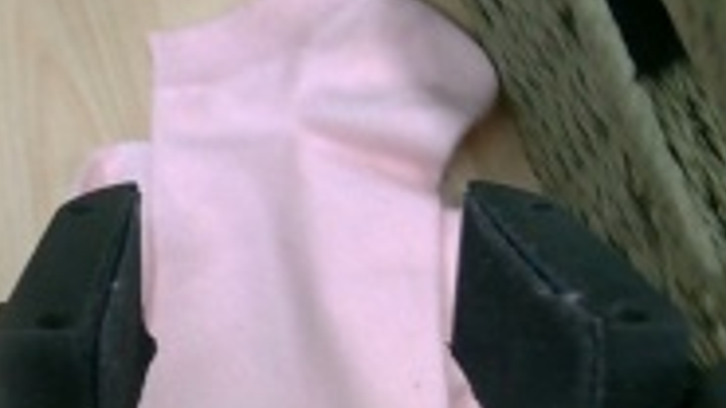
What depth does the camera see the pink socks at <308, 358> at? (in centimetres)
Looks like 22.7cm.

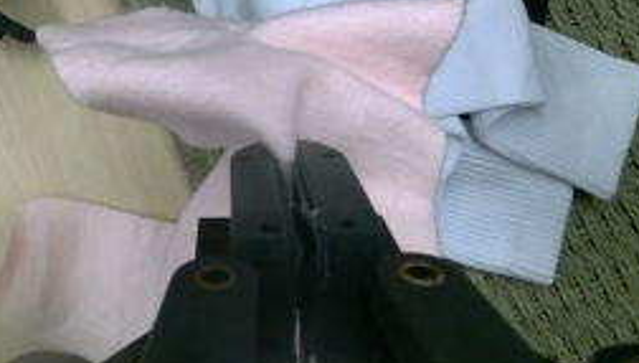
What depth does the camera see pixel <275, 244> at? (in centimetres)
Looks like 7.9cm.

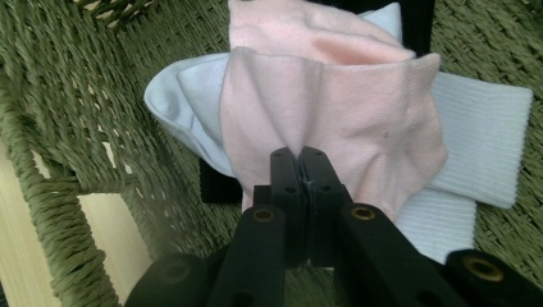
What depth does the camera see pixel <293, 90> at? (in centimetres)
Looks like 10.0cm.

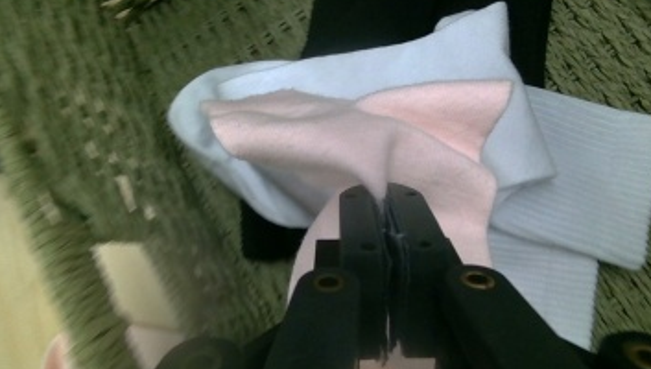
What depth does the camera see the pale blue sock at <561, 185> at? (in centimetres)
Looks like 17.1cm.

